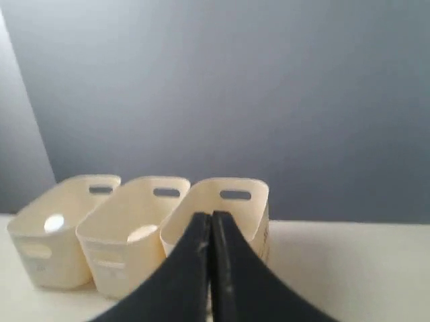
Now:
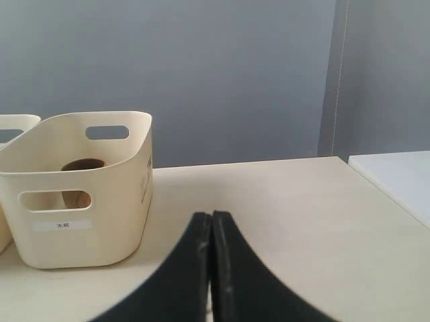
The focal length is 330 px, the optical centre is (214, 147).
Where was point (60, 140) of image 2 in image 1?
[202, 200]
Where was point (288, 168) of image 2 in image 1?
[400, 238]
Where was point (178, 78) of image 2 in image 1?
[298, 133]
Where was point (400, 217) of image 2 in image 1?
out of view
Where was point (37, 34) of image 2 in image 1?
[189, 102]
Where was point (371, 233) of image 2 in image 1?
out of view
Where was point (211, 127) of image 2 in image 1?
[328, 176]
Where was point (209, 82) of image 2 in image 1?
[327, 137]
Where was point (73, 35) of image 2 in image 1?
[214, 101]
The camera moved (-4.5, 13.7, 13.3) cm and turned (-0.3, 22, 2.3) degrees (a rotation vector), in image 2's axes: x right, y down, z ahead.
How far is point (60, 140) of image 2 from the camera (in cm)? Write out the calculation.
Match in image 1: (202, 200)
Lens distortion: small
Corrected for the turn = (202, 200) rotated by (0.3, -22, -2.3) degrees = (69, 206)
Shift in y = 206 − 140 = 66 px
Pixels from centre = 206 − 147 = 59 px
Depth = (focal length × move down − pixels from centre × move ahead) ÷ shift = (330 × 13.7 − 59 × 13.3) ÷ 66 = (4521 − 784.7) ÷ 66 = 3736.3 ÷ 66 = 56.6 cm
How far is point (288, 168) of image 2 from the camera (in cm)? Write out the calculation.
Match in image 1: (400, 238)
Lens distortion: small
Corrected for the turn = (400, 238) rotated by (0.3, -22, -2.3) degrees = (260, 221)
Shift in y = 221 − 168 = 53 px
Pixels from centre = 221 − 147 = 74 px
Depth = (focal length × move down − pixels from centre × move ahead) ÷ shift = (330 × 13.7 − 74 × 13.3) ÷ 53 = (4521 − 984.2) ÷ 53 = 3536.8 ÷ 53 = 66.7 cm
